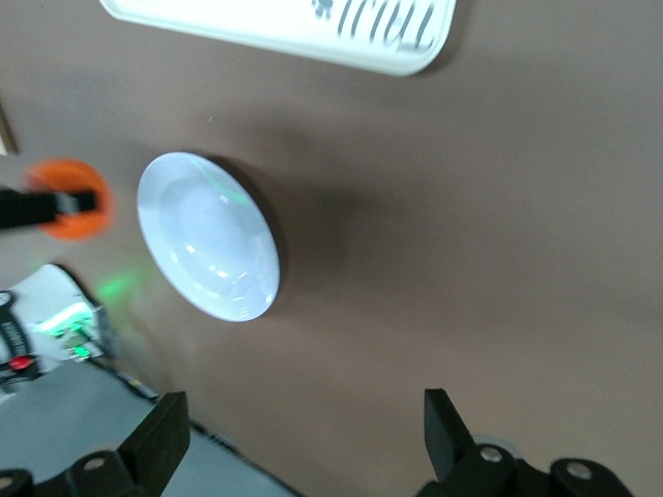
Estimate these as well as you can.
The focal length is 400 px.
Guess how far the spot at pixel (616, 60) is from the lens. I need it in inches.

9.7 inches.

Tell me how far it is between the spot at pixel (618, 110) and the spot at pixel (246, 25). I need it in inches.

11.9 inches.

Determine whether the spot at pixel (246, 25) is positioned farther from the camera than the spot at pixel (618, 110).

Yes.

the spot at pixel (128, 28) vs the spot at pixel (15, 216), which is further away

The spot at pixel (128, 28).

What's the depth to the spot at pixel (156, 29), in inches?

16.3 inches.

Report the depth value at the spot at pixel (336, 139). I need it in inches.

14.5 inches.

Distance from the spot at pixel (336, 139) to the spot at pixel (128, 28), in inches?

10.8 inches.

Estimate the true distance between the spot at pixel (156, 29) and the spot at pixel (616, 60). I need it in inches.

16.2 inches.

